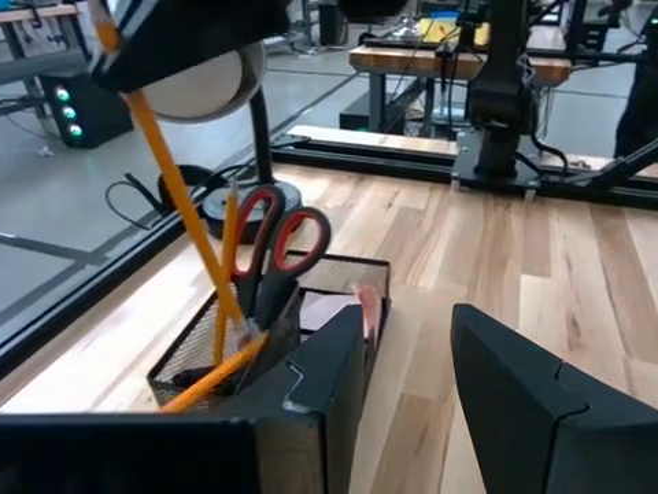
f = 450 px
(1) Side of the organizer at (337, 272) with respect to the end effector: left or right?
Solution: left
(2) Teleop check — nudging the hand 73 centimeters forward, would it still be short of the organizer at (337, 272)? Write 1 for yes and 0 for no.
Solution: 0
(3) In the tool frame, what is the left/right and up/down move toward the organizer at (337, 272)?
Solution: 4.8 centimeters to the left, 11.3 centimeters down
